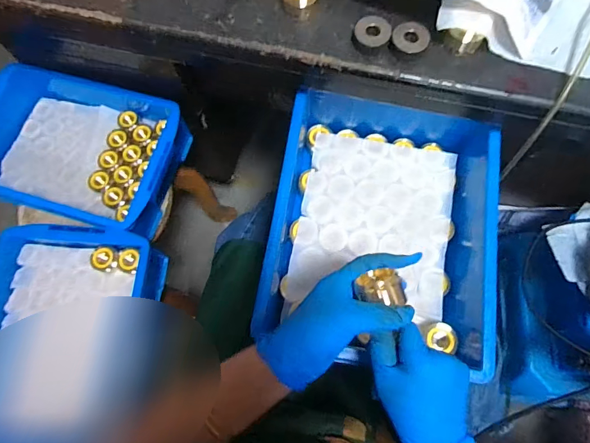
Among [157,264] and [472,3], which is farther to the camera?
[157,264]

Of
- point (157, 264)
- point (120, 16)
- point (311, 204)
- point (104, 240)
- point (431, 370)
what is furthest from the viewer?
point (157, 264)

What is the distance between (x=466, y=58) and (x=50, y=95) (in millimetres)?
768

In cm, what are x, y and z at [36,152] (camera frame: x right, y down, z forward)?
(-48.2, -12.9, 73.1)

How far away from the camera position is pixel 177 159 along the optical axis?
74.7cm

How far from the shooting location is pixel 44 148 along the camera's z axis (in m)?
0.735

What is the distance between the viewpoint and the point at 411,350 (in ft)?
1.122

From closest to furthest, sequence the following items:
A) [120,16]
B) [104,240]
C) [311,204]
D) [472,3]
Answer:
[472,3] → [120,16] → [311,204] → [104,240]

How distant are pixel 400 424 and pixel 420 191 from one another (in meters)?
0.328

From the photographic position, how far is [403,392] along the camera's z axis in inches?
13.16

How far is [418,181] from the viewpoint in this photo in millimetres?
571

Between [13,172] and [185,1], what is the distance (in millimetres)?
488

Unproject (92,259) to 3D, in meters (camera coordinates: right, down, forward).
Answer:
(-0.315, 0.059, 0.613)

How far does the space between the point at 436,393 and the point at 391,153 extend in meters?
0.346

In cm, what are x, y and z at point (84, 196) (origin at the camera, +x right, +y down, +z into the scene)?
(-37.7, -4.5, 70.2)

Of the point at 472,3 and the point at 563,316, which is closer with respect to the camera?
the point at 472,3

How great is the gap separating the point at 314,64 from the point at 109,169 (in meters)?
0.441

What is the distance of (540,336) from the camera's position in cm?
65.8

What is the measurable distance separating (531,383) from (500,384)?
47mm

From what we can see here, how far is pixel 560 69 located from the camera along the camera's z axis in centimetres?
43.0

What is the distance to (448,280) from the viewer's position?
53.0 cm

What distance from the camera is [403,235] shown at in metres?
0.545

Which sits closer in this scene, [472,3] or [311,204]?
[472,3]
